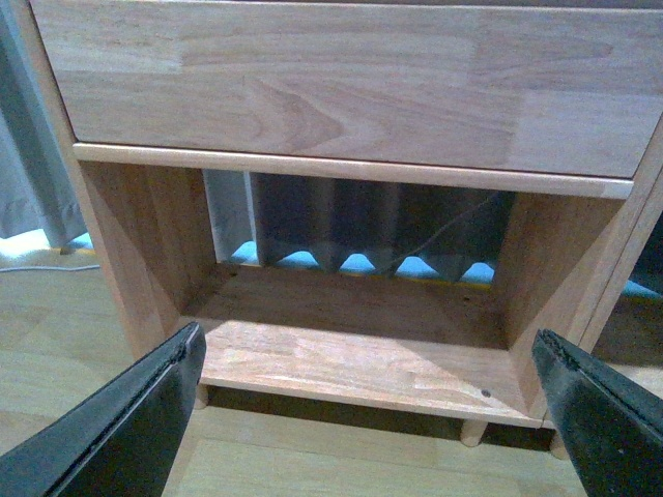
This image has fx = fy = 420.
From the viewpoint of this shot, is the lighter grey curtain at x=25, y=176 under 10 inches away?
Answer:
no
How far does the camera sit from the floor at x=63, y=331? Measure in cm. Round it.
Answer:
94
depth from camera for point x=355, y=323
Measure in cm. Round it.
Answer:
71
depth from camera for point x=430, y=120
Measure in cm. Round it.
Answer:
37
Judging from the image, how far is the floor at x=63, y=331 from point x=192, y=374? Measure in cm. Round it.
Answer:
103
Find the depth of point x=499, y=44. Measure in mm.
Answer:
326
